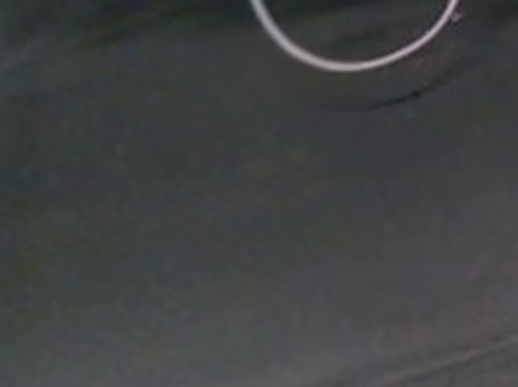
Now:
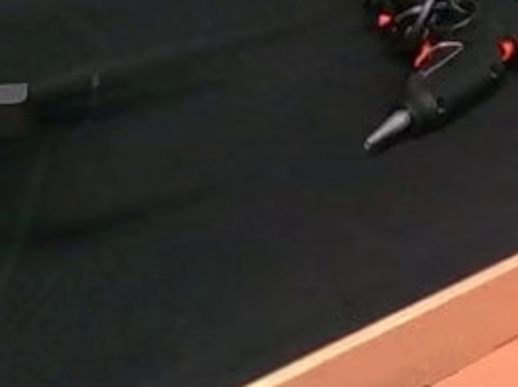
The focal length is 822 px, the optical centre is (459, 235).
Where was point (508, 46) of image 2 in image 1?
out of view
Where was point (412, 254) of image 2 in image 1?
out of view
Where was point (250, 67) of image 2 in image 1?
out of view
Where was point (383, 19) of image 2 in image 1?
out of view
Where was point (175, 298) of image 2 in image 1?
out of view
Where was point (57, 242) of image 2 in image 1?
out of view
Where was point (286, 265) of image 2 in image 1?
out of view
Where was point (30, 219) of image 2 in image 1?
out of view
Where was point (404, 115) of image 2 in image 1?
out of view
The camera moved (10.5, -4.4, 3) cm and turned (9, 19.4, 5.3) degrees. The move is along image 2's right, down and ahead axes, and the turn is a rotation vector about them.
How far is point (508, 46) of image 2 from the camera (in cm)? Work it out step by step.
Same point in image 1: out of view, so can't triangulate
Depth ~ 44.9 cm
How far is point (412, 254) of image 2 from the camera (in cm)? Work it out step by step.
Same point in image 1: out of view, so can't triangulate
Depth ~ 34.9 cm
